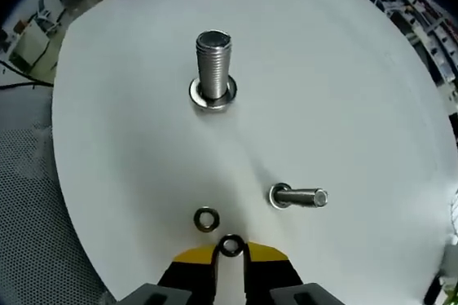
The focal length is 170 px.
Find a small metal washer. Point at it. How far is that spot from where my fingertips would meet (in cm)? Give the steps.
Where the fingertips would meet: at (235, 239), depth ≈ 12.8 cm
Small metal washer: at (205, 209), depth ≈ 12.8 cm
Ahead = object depth - fingertip depth = 12.8 - 12.8 = 0.0 cm
Right of the fingertips ≈ -2.3 cm
Down from the fingertips ≈ -2.4 cm
Straight-line distance = sqrt(ahead^2 + right^2 + down^2) = sqrt(0.0^2 + (-2.3)^2 + (-2.4)^2) = 3.3 cm
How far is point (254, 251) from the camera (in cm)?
9.1
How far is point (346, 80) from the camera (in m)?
0.152
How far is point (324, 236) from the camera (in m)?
0.127
